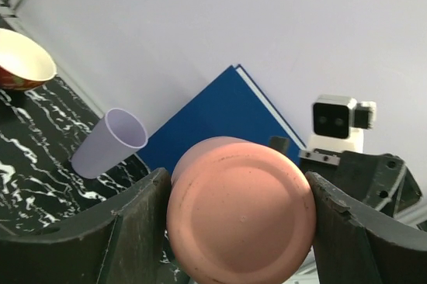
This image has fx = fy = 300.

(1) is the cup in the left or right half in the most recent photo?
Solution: left
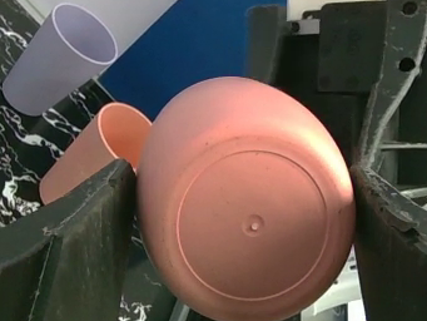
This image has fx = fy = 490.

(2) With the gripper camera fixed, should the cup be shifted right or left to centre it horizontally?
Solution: right
